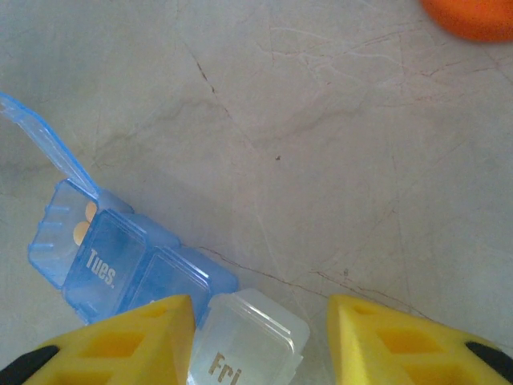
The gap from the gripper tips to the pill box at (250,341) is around 0.3 in.
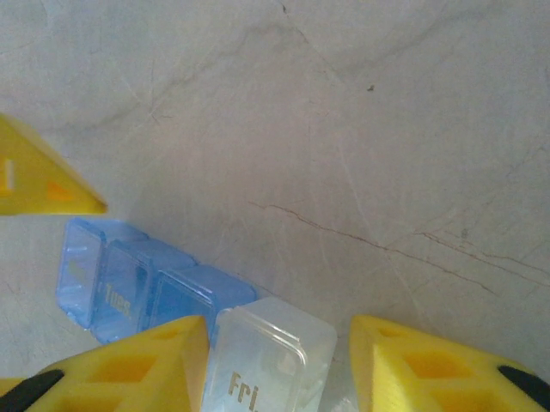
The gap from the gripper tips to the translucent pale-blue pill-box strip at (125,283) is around 2.2 in.
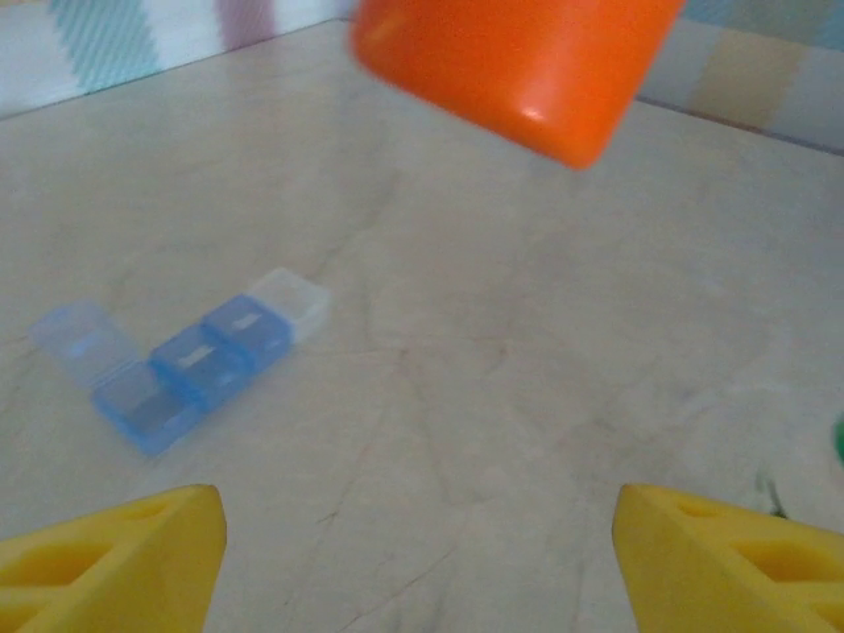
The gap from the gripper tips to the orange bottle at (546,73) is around 3.0 in.
